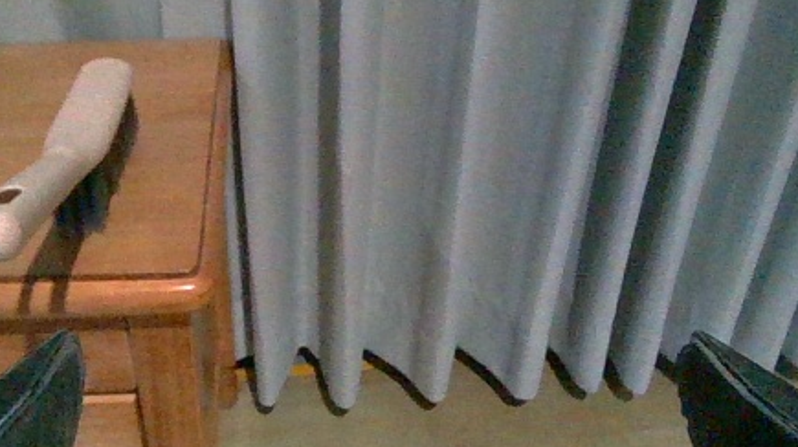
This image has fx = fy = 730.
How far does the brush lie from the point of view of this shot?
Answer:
Looks like 39.2 cm.
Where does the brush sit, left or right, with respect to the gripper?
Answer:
Left, judging by the image.
